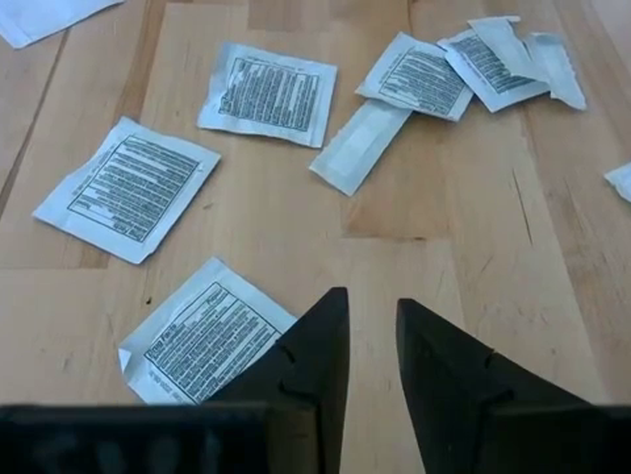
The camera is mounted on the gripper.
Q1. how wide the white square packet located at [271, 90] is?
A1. ~55 mm

